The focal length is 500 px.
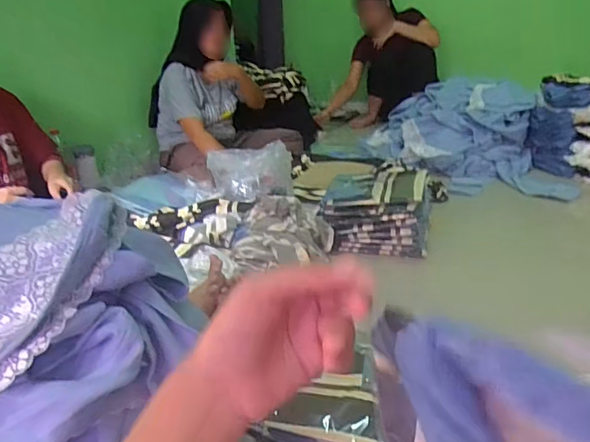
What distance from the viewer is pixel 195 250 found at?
1.19 meters

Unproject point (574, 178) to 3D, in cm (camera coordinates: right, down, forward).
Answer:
(101.0, -15.4, 183.2)

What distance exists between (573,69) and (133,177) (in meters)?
2.14

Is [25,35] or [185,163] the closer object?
[25,35]

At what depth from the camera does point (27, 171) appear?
54.75 inches

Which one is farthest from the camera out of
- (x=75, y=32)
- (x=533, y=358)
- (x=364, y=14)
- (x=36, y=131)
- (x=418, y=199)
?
(x=364, y=14)

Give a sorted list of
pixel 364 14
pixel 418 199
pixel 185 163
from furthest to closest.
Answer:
1. pixel 364 14
2. pixel 185 163
3. pixel 418 199

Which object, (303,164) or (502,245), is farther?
(303,164)

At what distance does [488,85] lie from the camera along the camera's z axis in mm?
1992

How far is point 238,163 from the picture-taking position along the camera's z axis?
155.4 centimetres

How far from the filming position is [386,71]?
2.74 meters

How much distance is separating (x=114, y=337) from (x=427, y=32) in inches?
96.87

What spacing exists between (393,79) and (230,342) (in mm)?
2694

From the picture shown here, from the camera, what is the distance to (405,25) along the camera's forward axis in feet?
8.37

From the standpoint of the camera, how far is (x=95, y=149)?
177.6 centimetres

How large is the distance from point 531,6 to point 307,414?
2.33 m

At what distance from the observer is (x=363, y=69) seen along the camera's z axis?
278.0 centimetres

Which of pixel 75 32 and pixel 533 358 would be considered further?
pixel 75 32

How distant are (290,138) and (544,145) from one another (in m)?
1.02

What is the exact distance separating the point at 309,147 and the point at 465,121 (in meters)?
0.78

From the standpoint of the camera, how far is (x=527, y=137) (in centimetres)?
195.9

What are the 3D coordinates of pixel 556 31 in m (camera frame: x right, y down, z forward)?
(1.246, -0.905, 2.410)

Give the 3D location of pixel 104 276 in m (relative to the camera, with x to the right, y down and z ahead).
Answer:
(-0.210, 0.061, 0.543)
